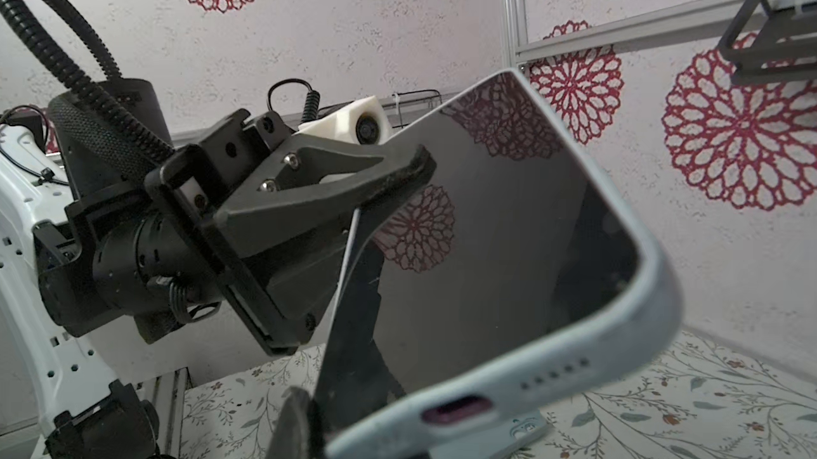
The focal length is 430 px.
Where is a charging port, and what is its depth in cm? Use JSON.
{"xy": [460, 411], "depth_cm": 7.3}
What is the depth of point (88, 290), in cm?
25.2
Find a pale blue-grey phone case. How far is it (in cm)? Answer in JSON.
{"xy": [577, 360], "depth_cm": 6.6}
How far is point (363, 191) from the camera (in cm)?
15.5
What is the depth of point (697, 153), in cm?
60.0
